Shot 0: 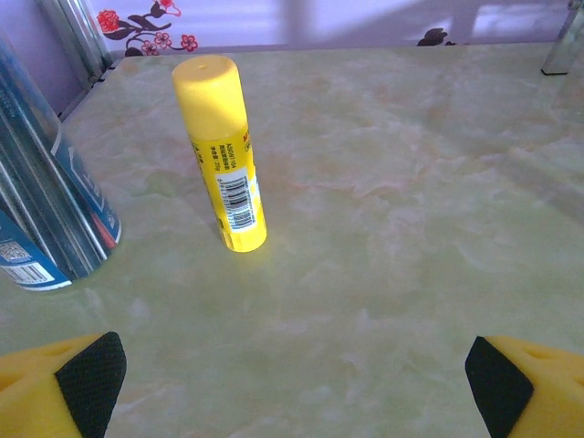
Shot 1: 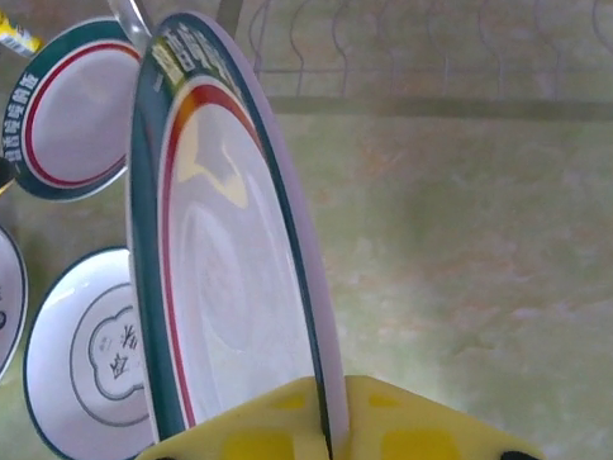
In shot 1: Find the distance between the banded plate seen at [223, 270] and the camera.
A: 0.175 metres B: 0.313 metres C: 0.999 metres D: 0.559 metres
A: 0.175 metres
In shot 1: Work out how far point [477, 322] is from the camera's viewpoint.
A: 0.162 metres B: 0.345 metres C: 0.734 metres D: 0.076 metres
B: 0.345 metres
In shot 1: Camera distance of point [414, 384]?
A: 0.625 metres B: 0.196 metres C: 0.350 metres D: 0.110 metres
C: 0.350 metres
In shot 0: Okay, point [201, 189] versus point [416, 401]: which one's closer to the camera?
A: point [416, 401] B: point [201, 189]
A: point [416, 401]
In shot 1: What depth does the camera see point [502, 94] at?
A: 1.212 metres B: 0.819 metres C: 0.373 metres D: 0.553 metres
C: 0.373 metres
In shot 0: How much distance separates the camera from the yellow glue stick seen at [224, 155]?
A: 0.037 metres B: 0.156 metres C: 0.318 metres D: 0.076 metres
B: 0.156 metres
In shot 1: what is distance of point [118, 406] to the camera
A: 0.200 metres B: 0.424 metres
B: 0.424 metres
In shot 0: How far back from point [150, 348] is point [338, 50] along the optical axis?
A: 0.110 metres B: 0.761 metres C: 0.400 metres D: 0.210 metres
D: 0.210 metres
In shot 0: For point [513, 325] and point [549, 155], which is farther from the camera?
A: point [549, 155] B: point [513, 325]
A: point [549, 155]
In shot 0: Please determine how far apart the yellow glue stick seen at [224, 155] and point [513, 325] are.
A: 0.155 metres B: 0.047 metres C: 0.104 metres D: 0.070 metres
A: 0.155 metres
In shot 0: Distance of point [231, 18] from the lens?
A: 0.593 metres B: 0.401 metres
B: 0.401 metres
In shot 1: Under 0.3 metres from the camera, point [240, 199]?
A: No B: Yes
B: Yes
